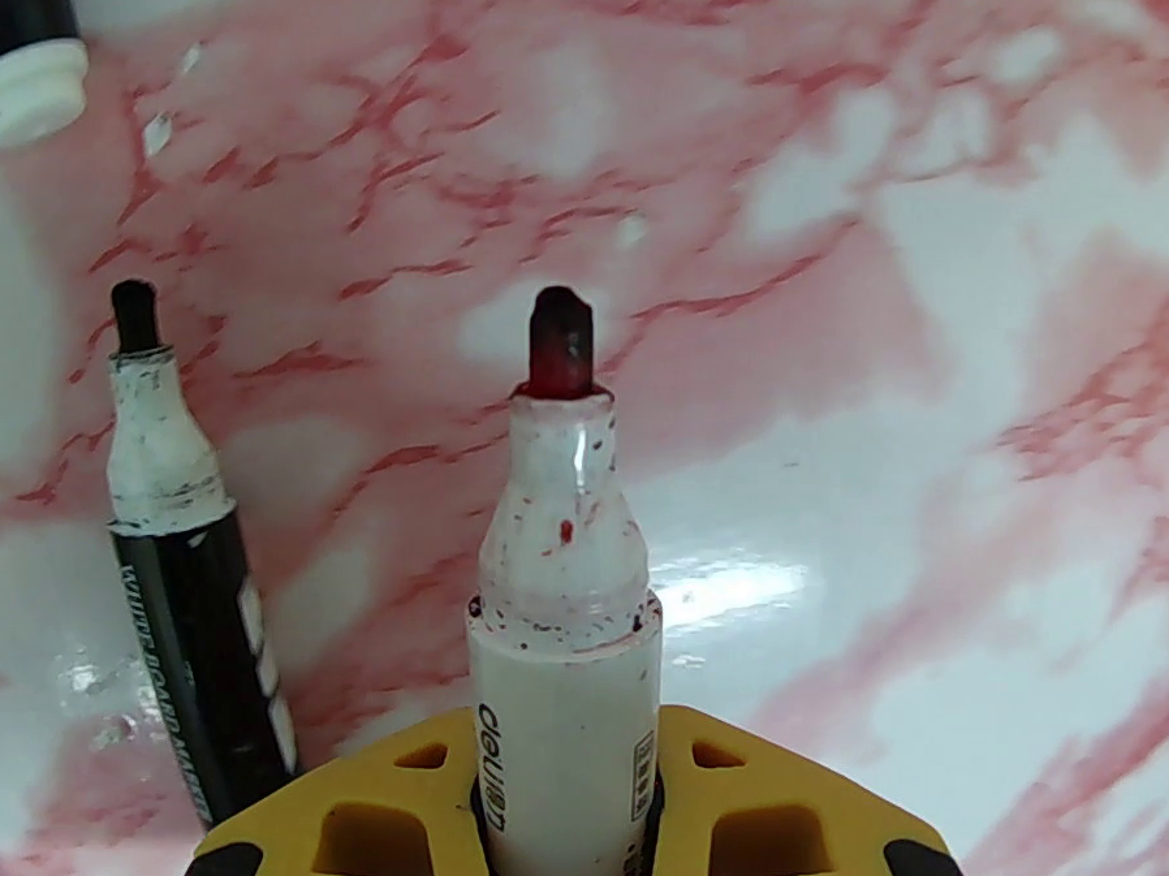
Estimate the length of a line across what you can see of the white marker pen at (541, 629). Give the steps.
Physical span ≈ 1.4 cm
Edge pixels: (467, 629), (660, 629)
Apparent span = 660 − 467 = 193 px
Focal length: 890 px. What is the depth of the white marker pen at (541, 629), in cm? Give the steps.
Depth = focal length × physical span / apparent span = 890 × 1.4 / 193 = 6.5 cm
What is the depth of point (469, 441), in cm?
10.4
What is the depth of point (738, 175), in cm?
11.1
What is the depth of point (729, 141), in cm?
11.0
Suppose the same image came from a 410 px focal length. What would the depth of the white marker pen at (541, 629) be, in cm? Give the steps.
Depth = focal length × physical span / apparent span = 410 × 1.4 / 193 = 3.0 cm
